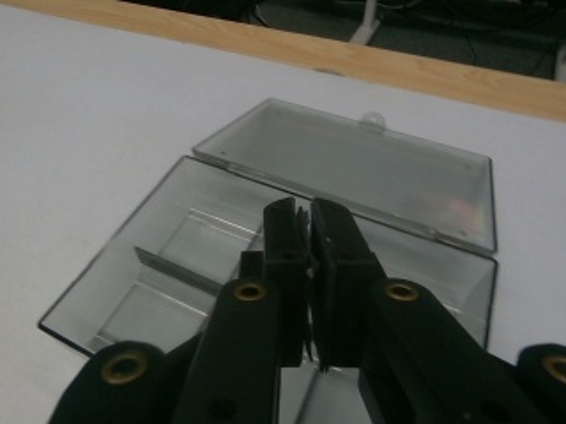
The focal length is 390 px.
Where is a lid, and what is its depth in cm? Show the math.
Location: (413, 182)
Edges: (237, 119), (493, 207)
Size in the image = √((493 − 237)² + (207 − 119)²) = 271 px
Physical size ≈ 20.2 cm
Depth = focal length × physical size / size in the image = 390 × 20.2 / 271 = 29.1 cm
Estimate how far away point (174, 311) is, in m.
0.221
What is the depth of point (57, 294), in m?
0.231
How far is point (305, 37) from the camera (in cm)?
44.2
